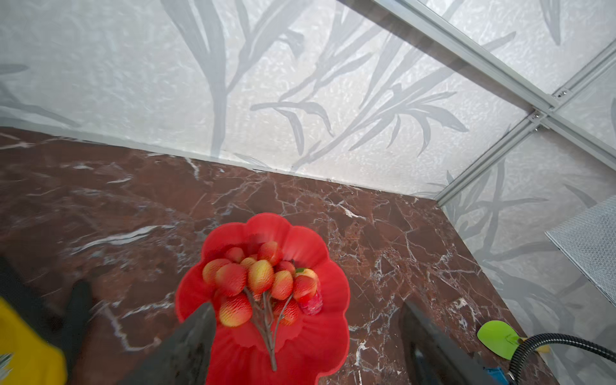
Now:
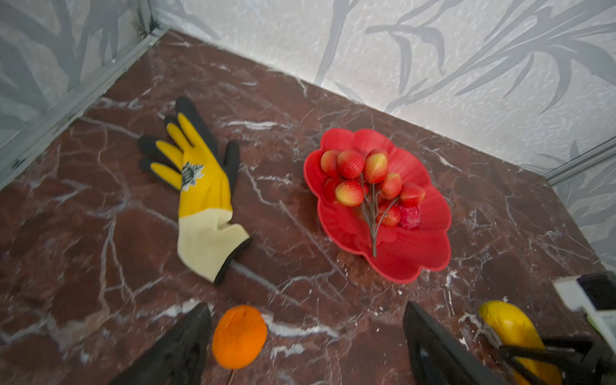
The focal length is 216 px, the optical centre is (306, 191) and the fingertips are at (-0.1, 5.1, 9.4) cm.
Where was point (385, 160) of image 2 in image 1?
[267, 267]
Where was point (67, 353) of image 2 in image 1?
out of view
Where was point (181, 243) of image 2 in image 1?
out of view
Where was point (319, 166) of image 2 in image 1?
[201, 279]
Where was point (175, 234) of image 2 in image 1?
out of view
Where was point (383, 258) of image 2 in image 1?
[286, 364]
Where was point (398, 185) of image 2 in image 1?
[289, 285]
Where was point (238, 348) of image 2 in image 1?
out of view
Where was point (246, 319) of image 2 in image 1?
out of view
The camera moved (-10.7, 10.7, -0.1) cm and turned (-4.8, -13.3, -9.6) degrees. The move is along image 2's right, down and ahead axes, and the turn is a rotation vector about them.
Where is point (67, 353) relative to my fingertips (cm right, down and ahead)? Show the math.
In image 1: out of view, so can't triangulate
Depth ≈ 18.4 cm
Right of the camera ≈ -20.4 cm
Down from the camera ≈ 12.9 cm
Offset = (right, down, depth) − fingertips = (-20.4, 12.9, 18.4) − (-0.1, 5.1, 9.4) = (-20.3, 7.8, 9.0) cm
Would closing now pinch that exact spot? no
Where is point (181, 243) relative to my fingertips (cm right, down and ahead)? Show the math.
In image 1: out of view, so can't triangulate
Depth ≈ 23.6 cm
Right of the camera ≈ -13.7 cm
Down from the camera ≈ 5.3 cm
Offset = (right, down, depth) − fingertips = (-13.7, 5.3, 23.6) − (-0.1, 5.1, 9.4) = (-13.6, 0.2, 14.2) cm
Would closing now pinch that exact spot? no
